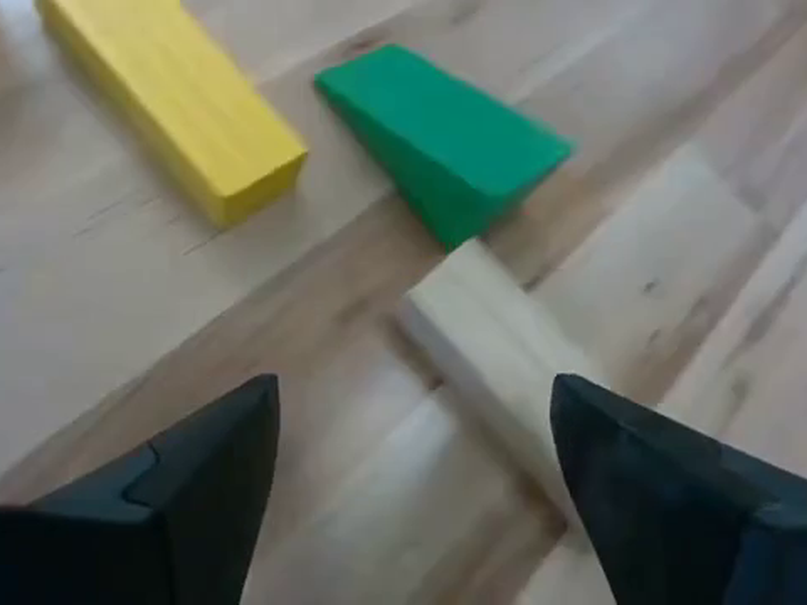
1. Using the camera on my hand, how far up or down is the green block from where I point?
Looks like 5 centimetres up.
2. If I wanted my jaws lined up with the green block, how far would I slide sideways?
1 centimetre to the right to line up with the green block.
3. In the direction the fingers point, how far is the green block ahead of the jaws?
3 centimetres in the pointing direction.
